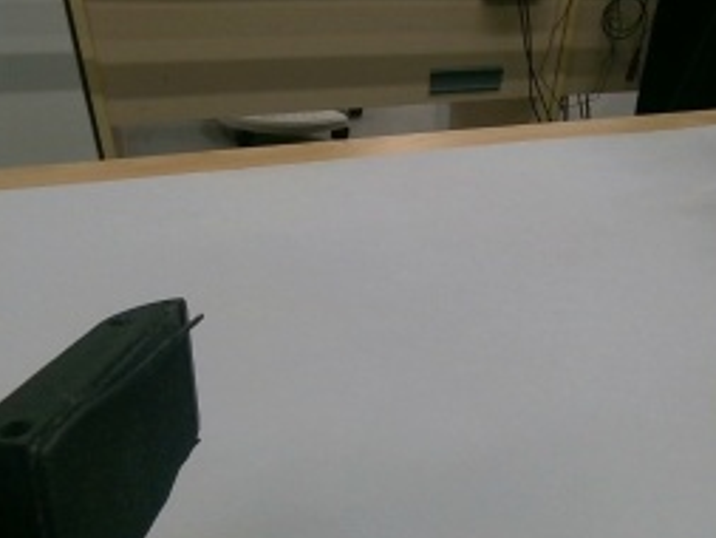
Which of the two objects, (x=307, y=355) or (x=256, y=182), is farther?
(x=256, y=182)

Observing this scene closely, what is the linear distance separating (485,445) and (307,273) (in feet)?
0.479

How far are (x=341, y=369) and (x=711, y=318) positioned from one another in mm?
191

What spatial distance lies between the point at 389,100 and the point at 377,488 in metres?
1.466

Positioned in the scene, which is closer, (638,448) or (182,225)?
(638,448)

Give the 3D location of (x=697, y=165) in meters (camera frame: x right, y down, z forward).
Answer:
(0.276, -0.084, 0.483)

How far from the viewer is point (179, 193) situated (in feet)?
1.372

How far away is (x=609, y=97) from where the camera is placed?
1.764 meters

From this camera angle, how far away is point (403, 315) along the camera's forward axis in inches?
11.81

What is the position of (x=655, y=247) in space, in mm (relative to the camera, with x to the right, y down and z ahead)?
(181, -13, 363)

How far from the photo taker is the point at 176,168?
49.1cm

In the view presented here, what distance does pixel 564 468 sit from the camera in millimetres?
217

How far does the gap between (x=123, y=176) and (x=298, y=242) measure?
0.629ft

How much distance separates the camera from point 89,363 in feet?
0.244

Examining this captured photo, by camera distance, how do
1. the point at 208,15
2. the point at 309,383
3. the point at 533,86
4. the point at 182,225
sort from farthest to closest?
the point at 533,86
the point at 208,15
the point at 182,225
the point at 309,383

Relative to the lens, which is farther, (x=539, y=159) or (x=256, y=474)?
(x=539, y=159)

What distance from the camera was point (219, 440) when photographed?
0.756ft

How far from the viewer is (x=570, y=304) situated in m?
0.309

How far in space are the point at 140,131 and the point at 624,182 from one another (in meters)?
1.481

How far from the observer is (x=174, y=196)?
1.353ft

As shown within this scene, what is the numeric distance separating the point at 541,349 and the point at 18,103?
135.8 centimetres

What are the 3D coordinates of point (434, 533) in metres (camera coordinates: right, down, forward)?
(0.025, 0.086, 0.194)

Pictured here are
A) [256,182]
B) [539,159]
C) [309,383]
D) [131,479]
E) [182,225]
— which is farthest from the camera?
[539,159]
